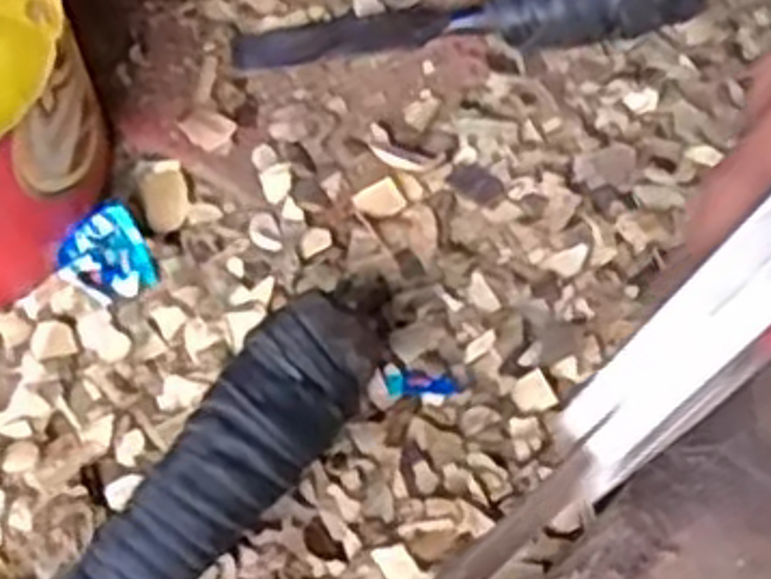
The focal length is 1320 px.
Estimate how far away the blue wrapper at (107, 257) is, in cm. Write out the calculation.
Endpoints: (84, 218), (135, 298)
Actual span: about 3.8 cm
Apparent span = sqrt((135 - 84)^2 + (298 - 218)^2) = 95 px
Distance = focal length * actual span / apparent span = 1320 * 3.8 / 95 = 52.8 cm
